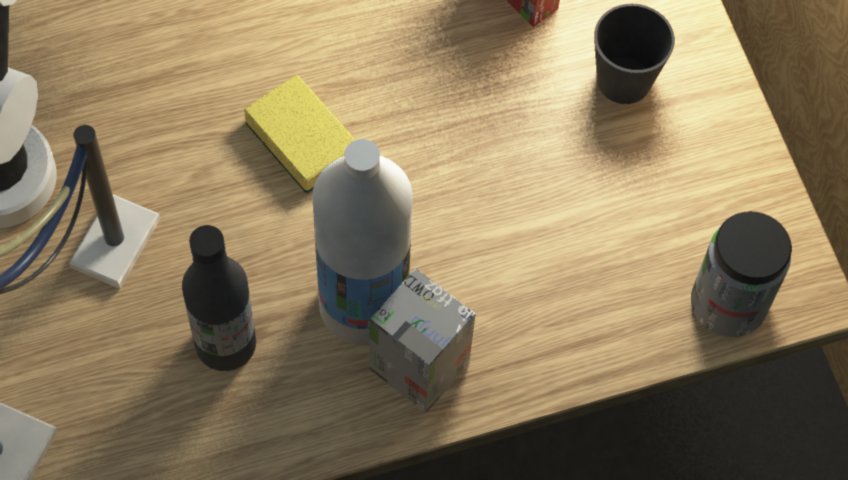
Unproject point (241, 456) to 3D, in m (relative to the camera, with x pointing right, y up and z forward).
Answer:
(-0.173, -0.206, 1.754)

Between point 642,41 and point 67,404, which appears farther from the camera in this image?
point 642,41

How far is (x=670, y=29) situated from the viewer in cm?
187.3

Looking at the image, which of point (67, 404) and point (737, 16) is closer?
point (67, 404)

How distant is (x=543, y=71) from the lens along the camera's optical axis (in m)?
1.946

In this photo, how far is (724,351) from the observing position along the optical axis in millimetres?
1813

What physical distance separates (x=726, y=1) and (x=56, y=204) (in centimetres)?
124.4

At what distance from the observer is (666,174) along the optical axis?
1.897 m

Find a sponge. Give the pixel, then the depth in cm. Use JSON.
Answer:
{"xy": [298, 130], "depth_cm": 187.4}

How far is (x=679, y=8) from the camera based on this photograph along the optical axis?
78.14 inches

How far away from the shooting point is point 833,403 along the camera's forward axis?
254.5 centimetres

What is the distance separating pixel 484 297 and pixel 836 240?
0.763 metres

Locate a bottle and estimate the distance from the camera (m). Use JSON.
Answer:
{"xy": [218, 303], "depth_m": 1.657}

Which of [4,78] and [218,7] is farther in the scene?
[218,7]

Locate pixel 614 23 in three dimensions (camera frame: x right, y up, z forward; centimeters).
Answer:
(19.6, 22.3, 190.1)

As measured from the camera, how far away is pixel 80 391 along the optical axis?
177.8 centimetres

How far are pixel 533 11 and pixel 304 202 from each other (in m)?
0.320

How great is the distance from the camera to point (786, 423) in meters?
2.530

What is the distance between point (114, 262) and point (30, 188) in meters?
0.113
